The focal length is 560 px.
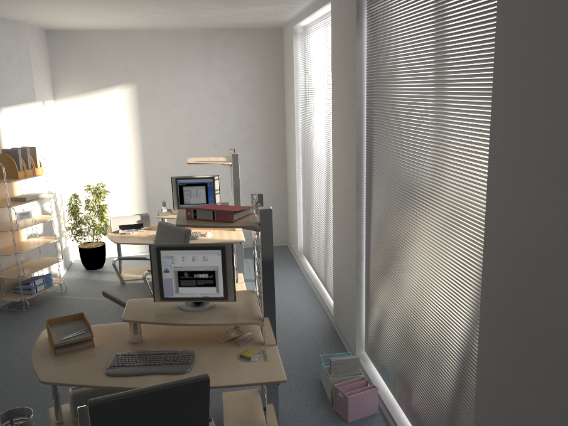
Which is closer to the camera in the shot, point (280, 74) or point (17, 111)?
point (17, 111)

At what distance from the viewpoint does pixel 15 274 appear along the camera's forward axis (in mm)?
5887

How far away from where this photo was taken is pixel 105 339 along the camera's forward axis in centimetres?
346

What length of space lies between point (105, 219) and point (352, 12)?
446 centimetres

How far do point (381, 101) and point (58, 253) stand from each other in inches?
192

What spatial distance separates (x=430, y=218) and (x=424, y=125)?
0.52 meters

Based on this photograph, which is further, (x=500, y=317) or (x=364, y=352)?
(x=364, y=352)

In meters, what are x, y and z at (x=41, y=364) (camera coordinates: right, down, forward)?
(-1.38, 0.86, 3.18)

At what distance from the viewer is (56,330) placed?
3448 millimetres

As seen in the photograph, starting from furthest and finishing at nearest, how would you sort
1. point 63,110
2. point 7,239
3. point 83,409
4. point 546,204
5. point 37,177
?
point 63,110
point 37,177
point 7,239
point 83,409
point 546,204

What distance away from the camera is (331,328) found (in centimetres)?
524

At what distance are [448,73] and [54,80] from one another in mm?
5884

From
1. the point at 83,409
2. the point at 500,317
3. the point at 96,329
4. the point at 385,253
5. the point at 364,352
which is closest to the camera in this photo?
the point at 500,317

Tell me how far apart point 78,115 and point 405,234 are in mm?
5332

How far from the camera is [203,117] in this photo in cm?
754

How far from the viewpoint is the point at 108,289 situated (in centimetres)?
489

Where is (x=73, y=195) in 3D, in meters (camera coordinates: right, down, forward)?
(-2.58, -0.21, 6.85)

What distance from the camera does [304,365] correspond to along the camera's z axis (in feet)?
14.9

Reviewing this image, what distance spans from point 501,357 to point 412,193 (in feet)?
4.20

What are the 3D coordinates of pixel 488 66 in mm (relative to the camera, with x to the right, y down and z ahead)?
(868, -623, 2353)

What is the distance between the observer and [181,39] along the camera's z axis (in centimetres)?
729

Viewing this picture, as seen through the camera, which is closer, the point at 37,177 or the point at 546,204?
the point at 546,204

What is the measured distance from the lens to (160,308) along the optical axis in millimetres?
3519
